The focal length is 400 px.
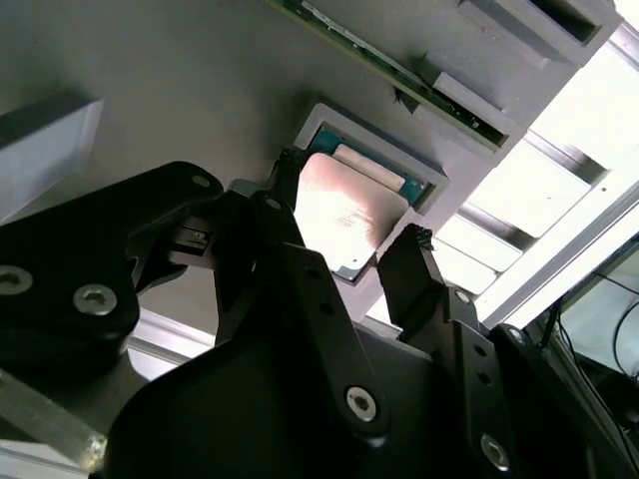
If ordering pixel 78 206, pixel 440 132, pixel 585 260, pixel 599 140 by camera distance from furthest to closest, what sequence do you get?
1. pixel 585 260
2. pixel 599 140
3. pixel 440 132
4. pixel 78 206

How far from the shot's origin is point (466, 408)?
0.236 feet

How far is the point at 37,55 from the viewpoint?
135 mm

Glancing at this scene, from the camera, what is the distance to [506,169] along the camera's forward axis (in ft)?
0.536

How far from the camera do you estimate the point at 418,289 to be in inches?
4.95

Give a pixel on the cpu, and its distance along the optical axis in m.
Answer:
[338,221], 0.150 m

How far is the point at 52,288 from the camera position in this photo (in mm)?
62

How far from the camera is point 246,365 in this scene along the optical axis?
6.8cm

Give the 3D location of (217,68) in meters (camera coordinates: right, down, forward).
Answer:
(-0.035, -0.059, 0.137)

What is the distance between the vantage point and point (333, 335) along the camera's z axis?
7.3 cm

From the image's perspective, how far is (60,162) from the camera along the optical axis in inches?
5.48

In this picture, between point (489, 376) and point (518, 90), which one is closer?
point (489, 376)

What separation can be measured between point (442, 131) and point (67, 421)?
11.9 cm

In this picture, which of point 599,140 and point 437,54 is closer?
point 437,54

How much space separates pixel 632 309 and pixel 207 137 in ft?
4.639

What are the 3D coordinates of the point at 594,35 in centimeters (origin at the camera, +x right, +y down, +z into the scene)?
(7.7, -5.6, 10.9)

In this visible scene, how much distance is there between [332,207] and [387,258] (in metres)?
0.029

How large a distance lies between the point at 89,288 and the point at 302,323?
36 millimetres
